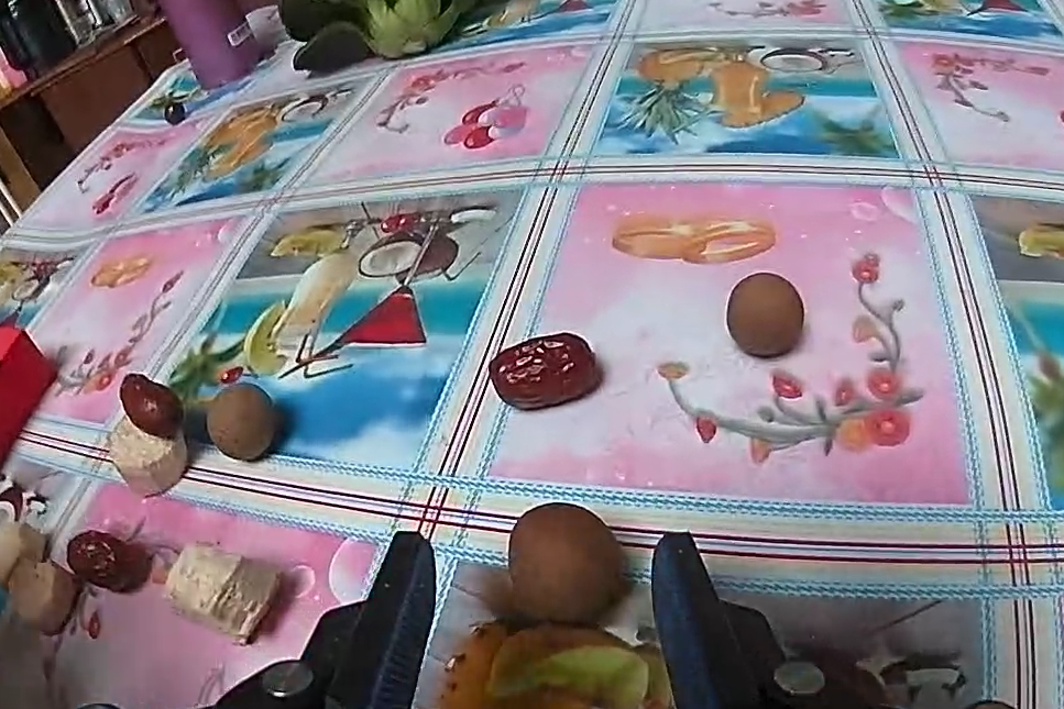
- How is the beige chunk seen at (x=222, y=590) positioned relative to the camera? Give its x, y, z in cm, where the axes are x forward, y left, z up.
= 14.1, 7.5, -5.1
